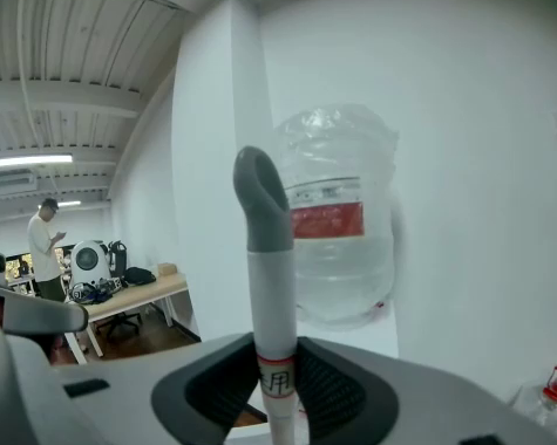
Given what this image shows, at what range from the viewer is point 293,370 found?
81mm

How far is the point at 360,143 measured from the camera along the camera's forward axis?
284 millimetres

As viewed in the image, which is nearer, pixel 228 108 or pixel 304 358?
pixel 304 358

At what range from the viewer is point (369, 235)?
28.9 cm

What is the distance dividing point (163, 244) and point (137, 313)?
155.4 cm

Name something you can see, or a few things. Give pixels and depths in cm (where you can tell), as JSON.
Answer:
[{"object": "large clear water bottle", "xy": [335, 251]}, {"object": "grey-and-white broom handle", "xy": [271, 286], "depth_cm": 7.4}, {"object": "single black character", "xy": [276, 383], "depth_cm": 7.8}, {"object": "red label", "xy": [326, 220], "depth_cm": 29.7}]

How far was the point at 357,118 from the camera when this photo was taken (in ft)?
0.939

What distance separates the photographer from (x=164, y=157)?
1621mm

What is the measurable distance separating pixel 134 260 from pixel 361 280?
383.9 cm

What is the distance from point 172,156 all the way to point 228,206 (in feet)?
1.931

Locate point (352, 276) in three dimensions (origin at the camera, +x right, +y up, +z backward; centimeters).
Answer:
(13.5, -9.8, -29.7)

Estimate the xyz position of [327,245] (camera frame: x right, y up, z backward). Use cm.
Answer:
(8.6, -3.9, -29.9)

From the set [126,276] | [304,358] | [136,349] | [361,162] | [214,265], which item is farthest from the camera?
[136,349]

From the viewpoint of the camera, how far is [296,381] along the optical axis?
0.270ft

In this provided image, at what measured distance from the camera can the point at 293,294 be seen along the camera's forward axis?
0.261 ft

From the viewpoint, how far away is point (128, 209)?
2.728 meters

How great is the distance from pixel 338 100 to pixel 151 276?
1.715 meters

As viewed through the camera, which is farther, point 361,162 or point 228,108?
point 228,108
